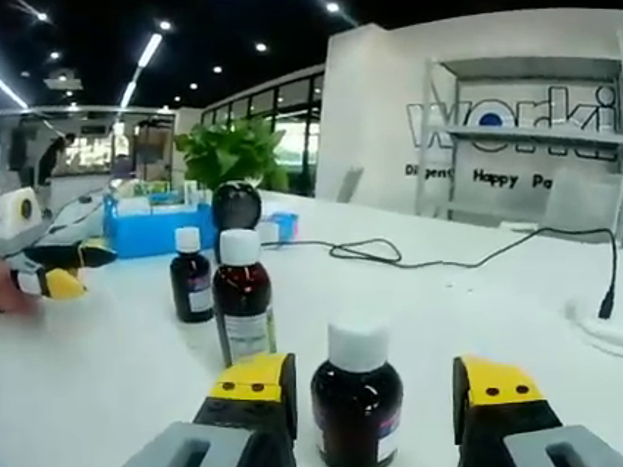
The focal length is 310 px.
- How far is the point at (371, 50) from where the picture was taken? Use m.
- Depth: 2.88 m.
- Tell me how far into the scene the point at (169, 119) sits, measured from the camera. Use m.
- Around 6.28 m.
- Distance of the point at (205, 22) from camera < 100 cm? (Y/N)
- N
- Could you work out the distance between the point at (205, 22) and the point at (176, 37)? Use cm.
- It comes to 71 cm.
